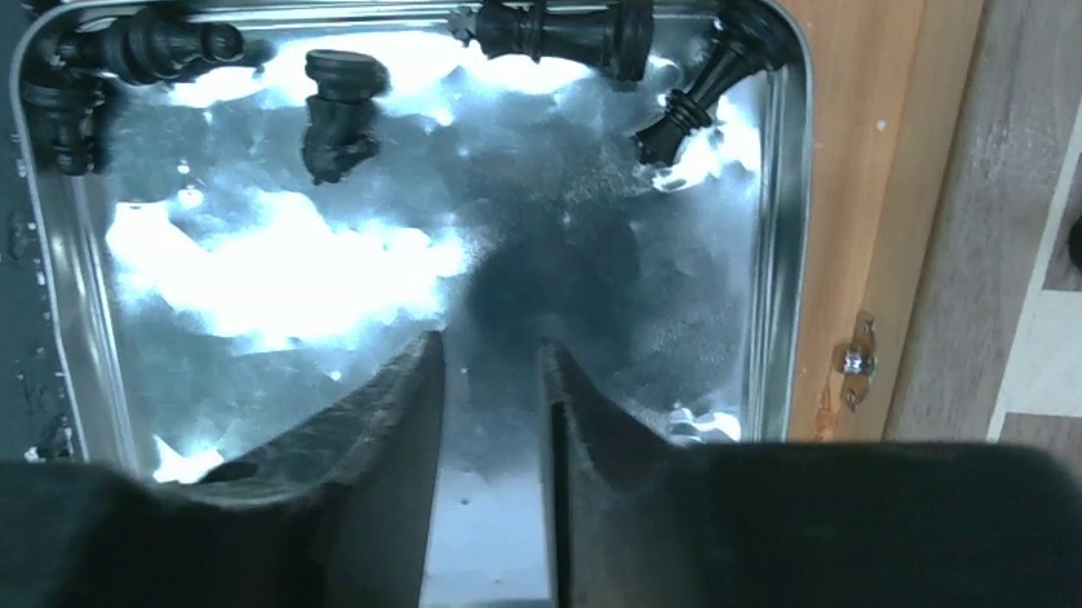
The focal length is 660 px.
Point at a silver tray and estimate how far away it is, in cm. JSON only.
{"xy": [242, 280], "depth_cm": 17.5}
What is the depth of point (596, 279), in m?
0.172
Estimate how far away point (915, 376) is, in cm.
15.5
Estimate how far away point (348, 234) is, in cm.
17.1
